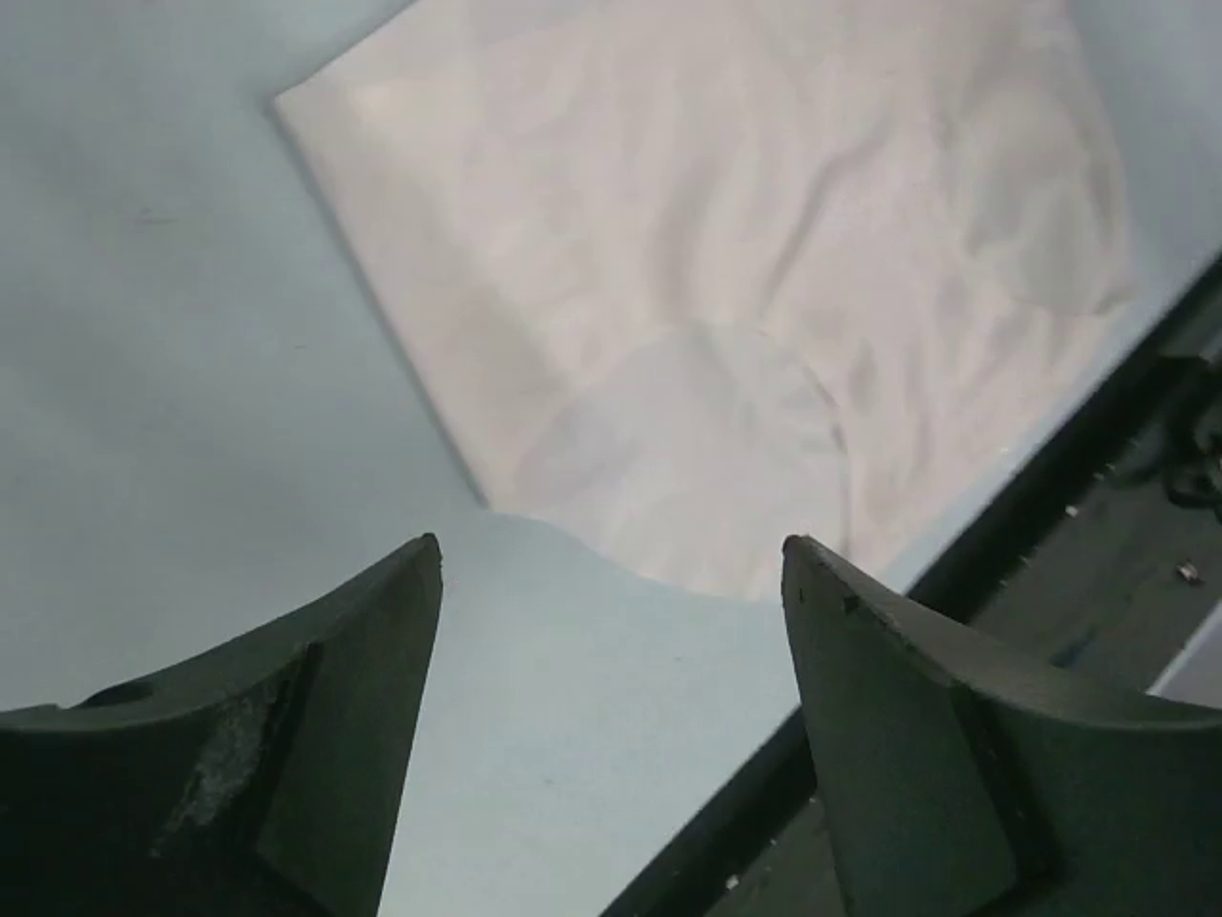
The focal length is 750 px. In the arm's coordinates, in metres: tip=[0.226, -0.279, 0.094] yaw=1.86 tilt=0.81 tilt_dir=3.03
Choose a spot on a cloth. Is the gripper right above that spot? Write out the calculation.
Cloth: at (736, 276)
Going straight down, the gripper lands at: (509, 475)
Offset right in the picture: about 0.075 m
Offset up in the picture: about 0.060 m
Picture right, in the arm's axes = (cos(yaw), sin(yaw)) = (cos(1.86), sin(1.86)) = (-0.285, 0.958)
Picture up, in the arm's axes = (-sin(yaw), cos(yaw)) = (-0.958, -0.285)
Move = offset right * picture right + offset up * picture up = 0.075 * (-0.285, 0.958) + 0.060 * (-0.958, -0.285) = (-0.079, 0.055) m
Goal = tip + move = (0.226, -0.279) + (-0.079, 0.055) = (0.147, -0.224) m
Length of the move = sqrt((-0.079)^2 + 0.055^2) = 0.096 m
Lined up (within 0.02 m)? 0.096 >= 0.02, so no
